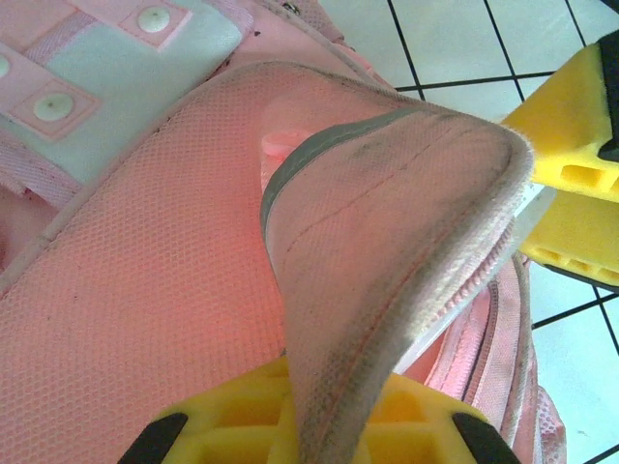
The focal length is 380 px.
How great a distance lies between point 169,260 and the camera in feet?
0.502

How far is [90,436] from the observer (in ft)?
0.428

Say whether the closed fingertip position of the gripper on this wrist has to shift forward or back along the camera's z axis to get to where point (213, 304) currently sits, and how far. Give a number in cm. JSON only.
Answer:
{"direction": "forward", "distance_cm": 5.6}

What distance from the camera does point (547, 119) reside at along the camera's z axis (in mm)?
108

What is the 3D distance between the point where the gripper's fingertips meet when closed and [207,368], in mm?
62

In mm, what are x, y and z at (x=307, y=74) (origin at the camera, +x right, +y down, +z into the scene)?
(0, -73, 176)

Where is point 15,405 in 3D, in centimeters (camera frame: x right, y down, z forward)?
(-10.0, 5.8, 12.9)

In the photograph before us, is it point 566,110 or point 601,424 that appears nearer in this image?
point 566,110

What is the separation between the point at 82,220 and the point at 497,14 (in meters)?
0.376

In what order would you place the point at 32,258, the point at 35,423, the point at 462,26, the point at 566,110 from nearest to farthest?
1. the point at 566,110
2. the point at 35,423
3. the point at 32,258
4. the point at 462,26

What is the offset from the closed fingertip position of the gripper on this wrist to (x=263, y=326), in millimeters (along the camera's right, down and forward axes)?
(-19, 1, 55)

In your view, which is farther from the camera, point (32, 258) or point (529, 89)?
point (529, 89)

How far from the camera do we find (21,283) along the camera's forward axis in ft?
0.487

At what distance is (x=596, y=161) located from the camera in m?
0.099

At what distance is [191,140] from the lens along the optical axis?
0.553 feet

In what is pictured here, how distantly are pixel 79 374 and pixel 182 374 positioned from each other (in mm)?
37

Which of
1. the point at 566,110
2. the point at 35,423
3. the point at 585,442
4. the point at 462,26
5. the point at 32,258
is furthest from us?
the point at 462,26

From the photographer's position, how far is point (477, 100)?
1.031ft

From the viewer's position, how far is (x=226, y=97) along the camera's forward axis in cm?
17.8

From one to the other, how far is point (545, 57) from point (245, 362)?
1.246ft

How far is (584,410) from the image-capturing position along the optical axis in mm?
276

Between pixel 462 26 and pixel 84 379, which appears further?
pixel 462 26

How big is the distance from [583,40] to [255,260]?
0.406 meters

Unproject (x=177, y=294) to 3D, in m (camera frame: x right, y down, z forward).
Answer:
(-0.051, 0.023, 0.149)

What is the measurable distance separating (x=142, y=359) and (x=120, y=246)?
45 millimetres

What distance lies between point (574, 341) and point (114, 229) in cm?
32.2

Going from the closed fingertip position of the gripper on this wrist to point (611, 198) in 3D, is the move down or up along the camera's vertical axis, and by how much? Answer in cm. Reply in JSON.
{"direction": "up", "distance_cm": 4.4}
